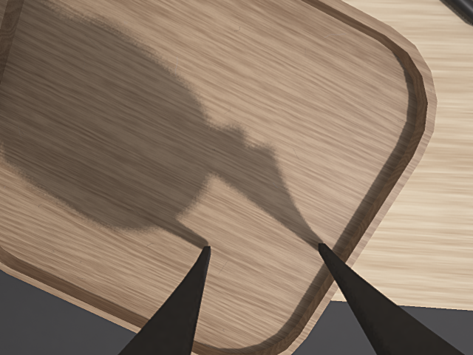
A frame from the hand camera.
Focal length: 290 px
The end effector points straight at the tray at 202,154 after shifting 1.1 inches left and 1.7 inches up.
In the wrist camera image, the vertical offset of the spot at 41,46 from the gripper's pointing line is 3.5 inches up.
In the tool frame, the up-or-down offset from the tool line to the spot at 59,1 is 4.2 inches up.
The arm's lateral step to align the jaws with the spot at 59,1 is 3.4 inches left.
